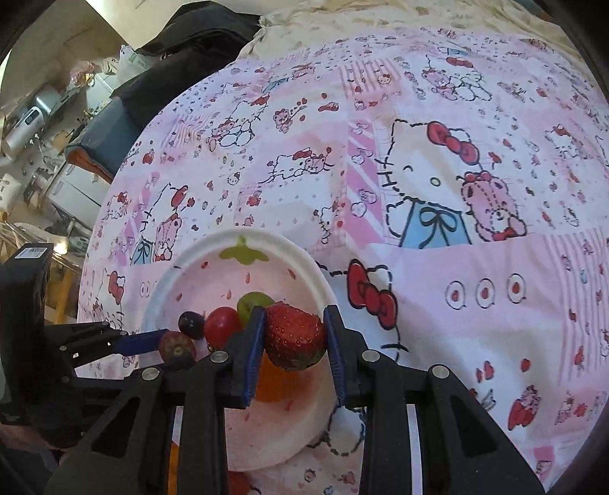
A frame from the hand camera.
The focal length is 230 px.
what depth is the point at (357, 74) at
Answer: The distance from the camera to the point at (357, 74) is 10.1 inches.
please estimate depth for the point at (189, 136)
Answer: The point at (189, 136) sits 13.6 inches from the camera.
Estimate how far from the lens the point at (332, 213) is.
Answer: The distance from the camera to the point at (332, 213) is 6.9 inches.
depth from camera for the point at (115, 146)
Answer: The camera sees the point at (115, 146) at a depth of 14.5 inches.
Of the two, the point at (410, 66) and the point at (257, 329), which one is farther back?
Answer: Between the point at (410, 66) and the point at (257, 329), the one lying at greater depth is the point at (410, 66).
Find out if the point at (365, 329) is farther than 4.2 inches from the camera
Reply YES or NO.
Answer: YES
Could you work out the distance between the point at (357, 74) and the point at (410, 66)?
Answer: distance from the point at (357, 74) to the point at (410, 66) is roughly 3.1 inches
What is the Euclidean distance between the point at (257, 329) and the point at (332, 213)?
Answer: The actual distance between the point at (257, 329) and the point at (332, 213) is close to 4.4 inches.
